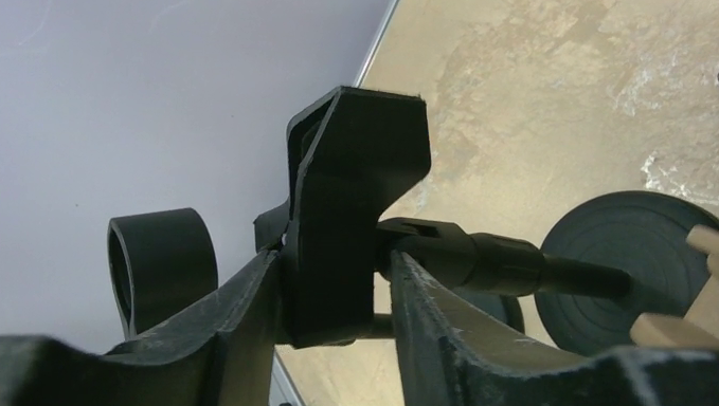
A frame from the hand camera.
Query: For this image, determine the depth of the surface at [595, 218]. Answer in inches.
Result: 11.2
Query: Of the surface at [665, 127] and the surface at [37, 8], which is a longer way from the camera?
Result: surface at [37, 8]
Query: Please tell me the depth of the black clip @ [348, 189] as seen from the camera. Answer in inches.
Result: 5.3
Query: How far into the scene is the surface at [41, 51], counting from the camera (inches)?
Result: 15.9
Query: quick check: the surface at [630, 289] or the surface at [245, 323] closer to cam?
Result: surface at [245, 323]
Query: How far is the surface at [324, 210] from where the picture was taken (inches)?
Result: 5.2
Query: Between the black clip @ [348, 189] and the surface at [630, 289], what's the distance (inches)?
Result: 8.2
Query: Determine the distance from the surface at [665, 127] to the surface at [324, 210]. Answer in inches.
Result: 9.3
